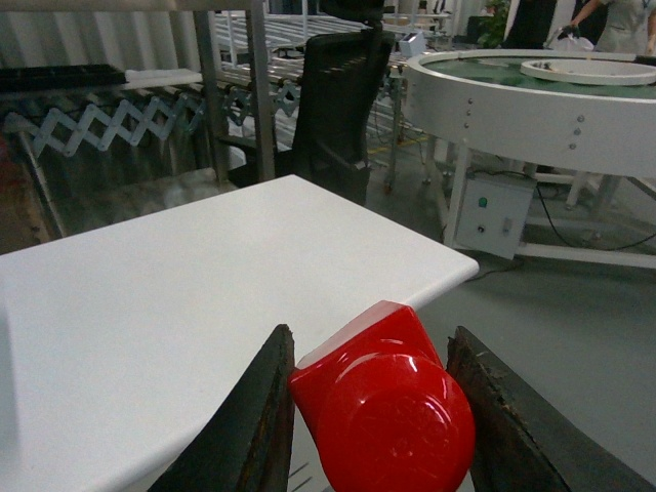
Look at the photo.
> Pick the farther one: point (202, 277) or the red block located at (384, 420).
Between point (202, 277) and the red block located at (384, 420), the greater distance from the camera belongs to point (202, 277).
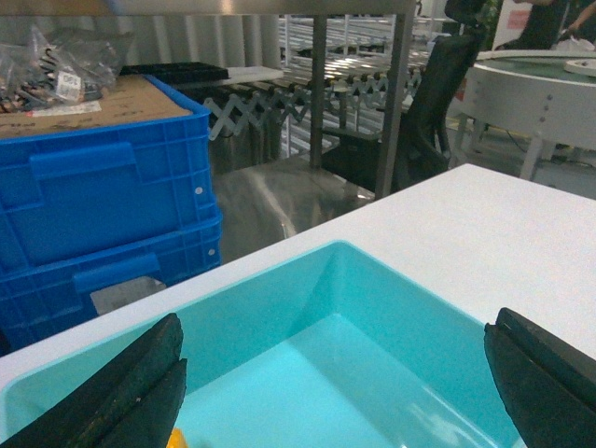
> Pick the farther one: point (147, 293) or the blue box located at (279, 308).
Between point (147, 293) and the blue box located at (279, 308), the greater distance from the camera belongs to point (147, 293).
